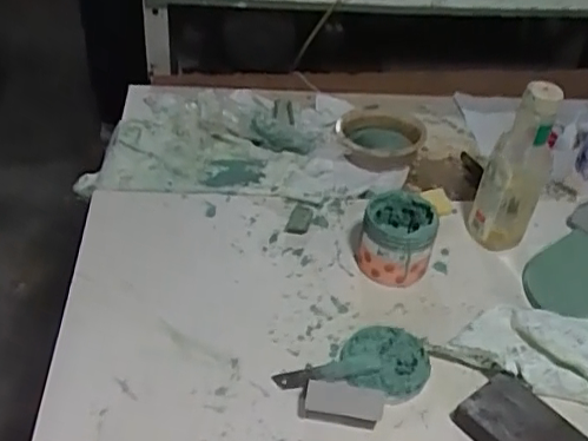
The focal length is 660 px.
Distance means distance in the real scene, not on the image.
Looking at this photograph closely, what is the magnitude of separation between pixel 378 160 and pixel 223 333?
35.8 centimetres

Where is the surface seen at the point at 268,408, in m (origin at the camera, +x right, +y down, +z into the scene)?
(-0.023, 0.169, 0.594)

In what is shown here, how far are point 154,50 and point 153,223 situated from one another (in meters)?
0.777

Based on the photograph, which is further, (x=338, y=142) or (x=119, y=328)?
(x=338, y=142)

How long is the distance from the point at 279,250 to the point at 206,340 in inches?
5.48

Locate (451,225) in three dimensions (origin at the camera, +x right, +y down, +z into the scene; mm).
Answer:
(194, 6, 804)

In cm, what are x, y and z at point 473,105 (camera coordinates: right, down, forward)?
(28.3, -18.1, 103.2)

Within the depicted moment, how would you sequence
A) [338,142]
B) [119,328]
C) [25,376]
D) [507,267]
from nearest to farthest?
[119,328] → [507,267] → [338,142] → [25,376]

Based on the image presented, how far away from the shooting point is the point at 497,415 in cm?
57.8

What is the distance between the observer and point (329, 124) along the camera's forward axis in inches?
37.45

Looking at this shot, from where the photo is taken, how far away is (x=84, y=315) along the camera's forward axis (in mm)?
675

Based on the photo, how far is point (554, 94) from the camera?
67.3cm

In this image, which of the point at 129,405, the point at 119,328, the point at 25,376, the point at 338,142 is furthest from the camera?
the point at 25,376

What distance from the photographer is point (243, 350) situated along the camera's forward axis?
0.642 metres

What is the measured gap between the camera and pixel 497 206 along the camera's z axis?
29.22 inches

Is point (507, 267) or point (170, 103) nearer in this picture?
point (507, 267)

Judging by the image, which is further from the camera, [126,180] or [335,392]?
[126,180]

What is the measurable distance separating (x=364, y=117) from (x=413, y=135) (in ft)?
0.241

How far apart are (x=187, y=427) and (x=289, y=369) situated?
0.111 meters

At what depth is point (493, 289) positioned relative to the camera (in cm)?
74.7

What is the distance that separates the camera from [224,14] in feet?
4.284

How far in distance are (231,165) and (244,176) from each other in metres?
0.029

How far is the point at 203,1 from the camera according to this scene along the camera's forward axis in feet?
4.123
